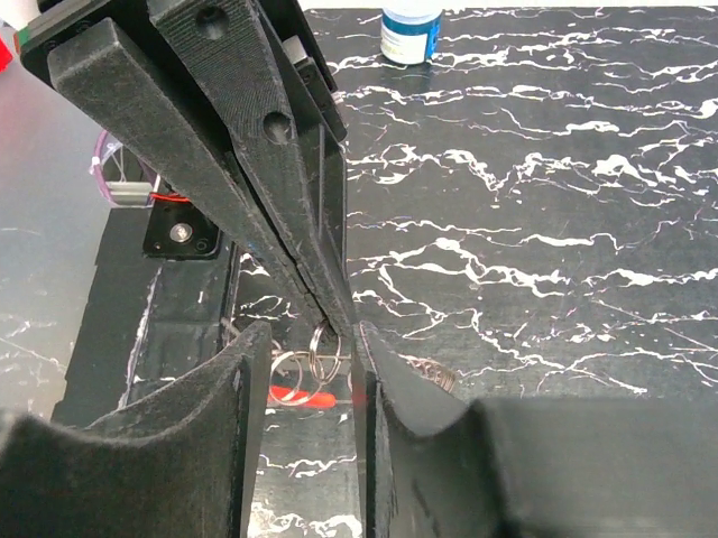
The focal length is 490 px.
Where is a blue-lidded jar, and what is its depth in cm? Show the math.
Location: (411, 53)
Opposite edges: (381, 32), (438, 32)
Size in the image = 438 - 381 = 57 px
Actual size ≈ 6.1 cm
Distance from the camera = focal length * actual size / size in the image = 490 * 6.1 / 57 = 52.4 cm
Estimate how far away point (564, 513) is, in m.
0.029
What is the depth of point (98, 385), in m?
0.383
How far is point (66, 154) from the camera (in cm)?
50.8
